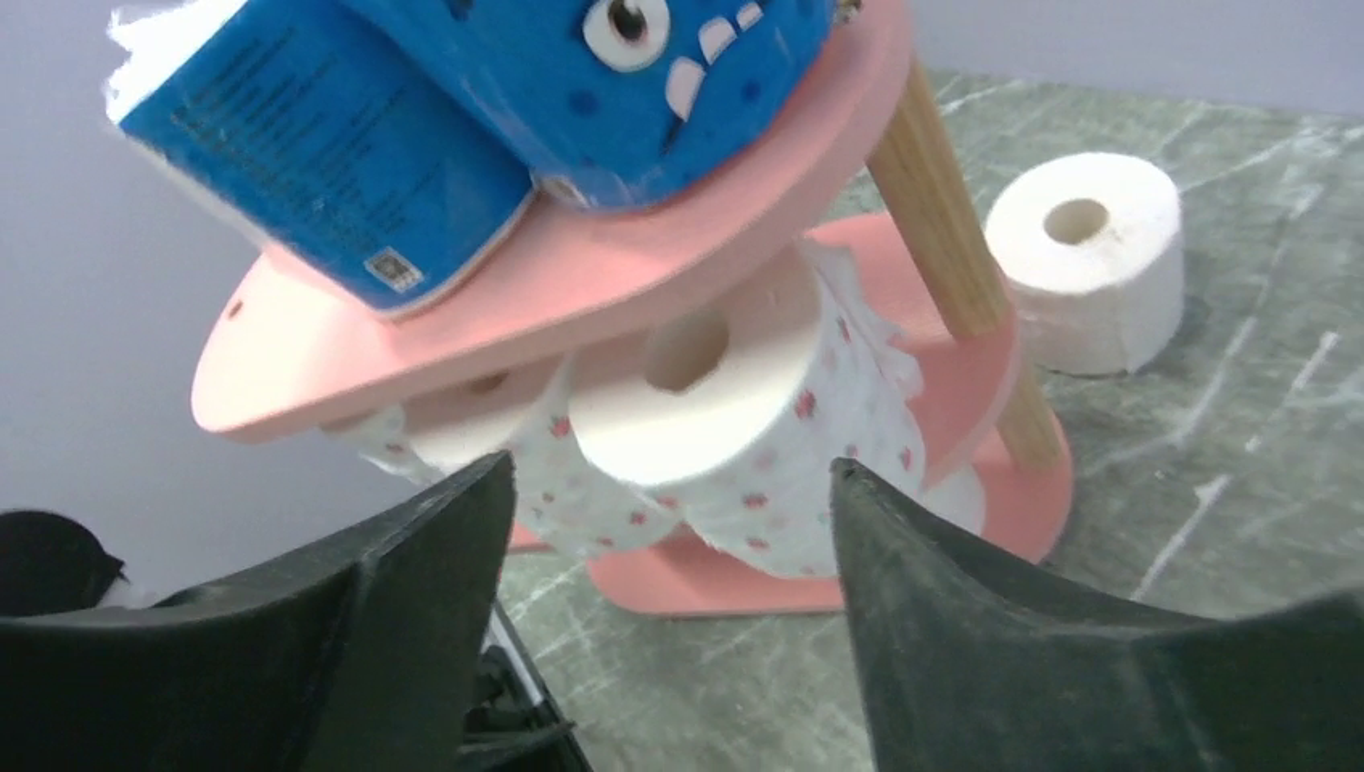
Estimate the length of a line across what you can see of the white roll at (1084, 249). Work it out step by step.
Real size: about 14.5 cm
Endpoints: (1079, 155), (1091, 373)
Size in the image = sqrt((1091 - 1079)^2 + (373 - 155)^2) = 218 px
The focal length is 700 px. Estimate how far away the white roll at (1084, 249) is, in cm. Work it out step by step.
Depth = focal length * real size / size in the image = 700 * 14.5 / 218 = 46.6 cm
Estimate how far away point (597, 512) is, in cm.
33.2
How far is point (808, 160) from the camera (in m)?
0.191
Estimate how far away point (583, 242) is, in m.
0.231
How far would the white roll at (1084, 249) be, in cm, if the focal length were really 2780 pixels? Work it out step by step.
Depth = focal length * real size / size in the image = 2780 * 14.5 / 218 = 184.9 cm
